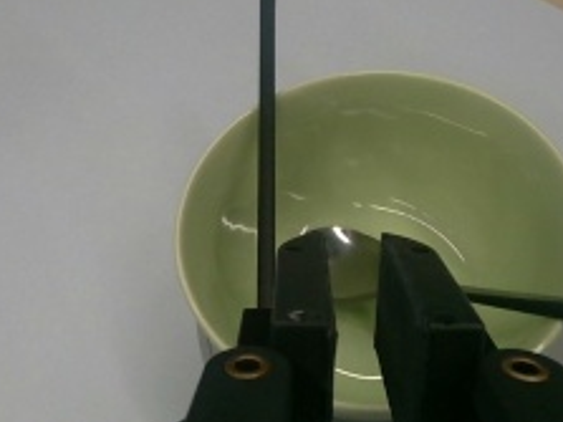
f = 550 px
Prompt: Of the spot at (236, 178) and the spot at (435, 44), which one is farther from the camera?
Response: the spot at (435, 44)

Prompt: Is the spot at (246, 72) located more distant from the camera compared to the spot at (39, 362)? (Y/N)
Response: Y

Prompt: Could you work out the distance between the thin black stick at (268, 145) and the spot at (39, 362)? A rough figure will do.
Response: roughly 5 inches

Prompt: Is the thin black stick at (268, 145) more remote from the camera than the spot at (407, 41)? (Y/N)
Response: N

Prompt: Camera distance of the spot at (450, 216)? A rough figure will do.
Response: roughly 8 inches

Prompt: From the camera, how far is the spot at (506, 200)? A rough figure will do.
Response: roughly 7 inches

